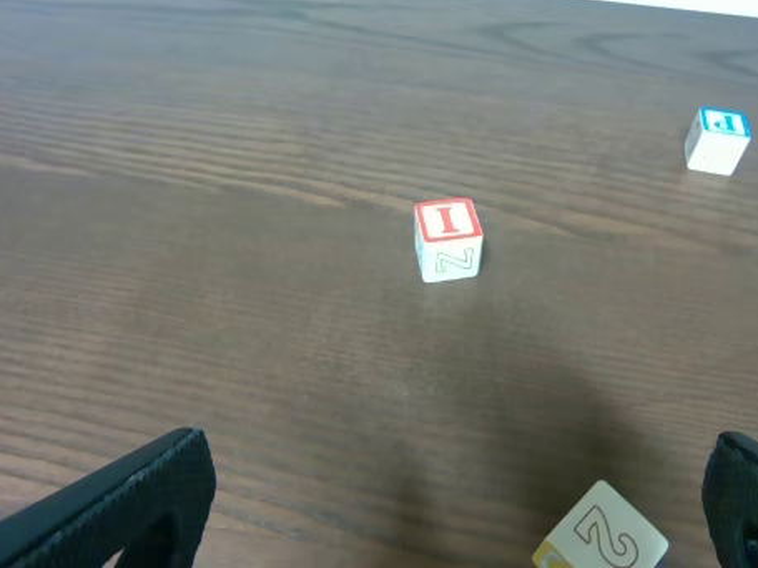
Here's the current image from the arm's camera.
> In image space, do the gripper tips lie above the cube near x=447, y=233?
no
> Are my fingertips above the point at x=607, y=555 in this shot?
yes
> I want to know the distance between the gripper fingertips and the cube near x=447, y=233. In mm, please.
around 178 mm
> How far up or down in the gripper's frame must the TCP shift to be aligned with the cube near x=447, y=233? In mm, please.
down by 29 mm
